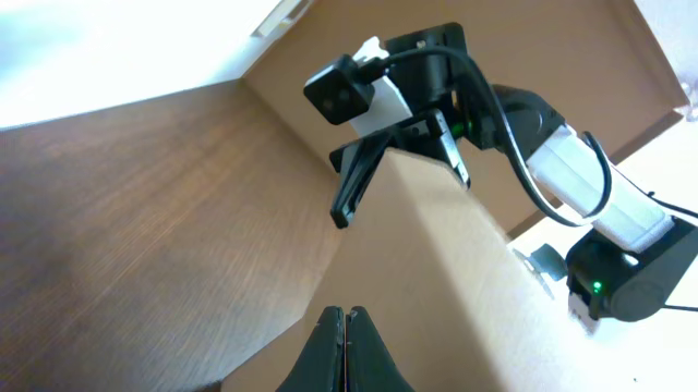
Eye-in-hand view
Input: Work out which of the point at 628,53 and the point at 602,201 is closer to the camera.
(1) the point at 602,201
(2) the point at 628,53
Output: 1
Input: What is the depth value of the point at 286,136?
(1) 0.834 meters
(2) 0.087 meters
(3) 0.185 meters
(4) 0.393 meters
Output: 1
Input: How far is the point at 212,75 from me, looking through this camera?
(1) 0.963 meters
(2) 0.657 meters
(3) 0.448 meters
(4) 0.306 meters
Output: 2
